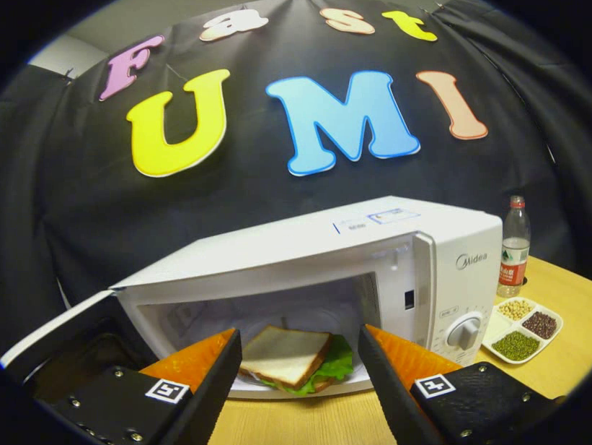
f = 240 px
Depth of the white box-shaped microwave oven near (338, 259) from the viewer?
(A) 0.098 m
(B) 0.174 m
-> B
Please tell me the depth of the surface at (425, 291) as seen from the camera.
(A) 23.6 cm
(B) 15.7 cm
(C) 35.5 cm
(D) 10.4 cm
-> B
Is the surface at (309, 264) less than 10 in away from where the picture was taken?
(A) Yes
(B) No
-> A
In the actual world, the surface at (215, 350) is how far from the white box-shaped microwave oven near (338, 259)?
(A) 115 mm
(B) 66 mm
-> A
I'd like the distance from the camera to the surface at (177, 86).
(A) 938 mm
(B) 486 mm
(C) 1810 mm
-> B
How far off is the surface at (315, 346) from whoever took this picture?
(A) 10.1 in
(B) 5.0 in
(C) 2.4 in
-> A
